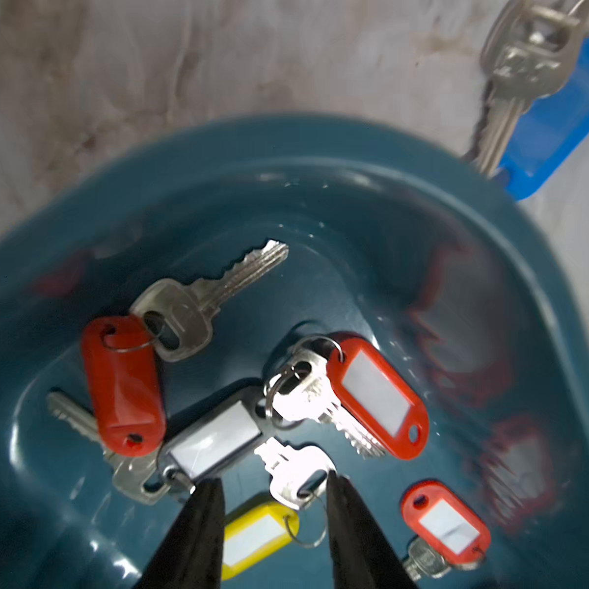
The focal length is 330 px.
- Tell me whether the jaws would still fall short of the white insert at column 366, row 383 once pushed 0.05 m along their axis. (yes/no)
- no
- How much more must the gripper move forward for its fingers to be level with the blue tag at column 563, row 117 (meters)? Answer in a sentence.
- The remaining forward travel before the fingers are even with the blue tag at column 563, row 117 is 0.05 m.
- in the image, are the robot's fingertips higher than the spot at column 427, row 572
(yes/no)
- Yes.
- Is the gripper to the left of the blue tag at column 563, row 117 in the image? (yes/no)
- yes
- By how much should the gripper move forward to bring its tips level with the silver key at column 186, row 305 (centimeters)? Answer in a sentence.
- The approach depth from the fingertips to the silver key at column 186, row 305 is about 3 cm.
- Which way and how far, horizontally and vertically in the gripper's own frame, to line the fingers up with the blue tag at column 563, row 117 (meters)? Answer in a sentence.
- To line the gripper up with the blue tag at column 563, row 117 in its own frame, it should move 0.08 m right and 0.09 m up.
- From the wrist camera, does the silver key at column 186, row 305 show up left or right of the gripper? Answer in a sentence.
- For alignment with the silver key at column 186, row 305, the direction of travel is left.
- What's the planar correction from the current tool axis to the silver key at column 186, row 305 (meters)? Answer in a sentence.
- To line the gripper up with the silver key at column 186, row 305 in its own frame, it should move 0.03 m left and 0.04 m up.
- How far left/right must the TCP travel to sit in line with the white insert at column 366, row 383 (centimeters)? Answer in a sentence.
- Lining my fingers up with the white insert at column 366, row 383 takes a sideways move of 3 cm right.
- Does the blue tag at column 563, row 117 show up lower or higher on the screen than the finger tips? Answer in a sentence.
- In the picture, the blue tag at column 563, row 117 appears higher than the finger tips.
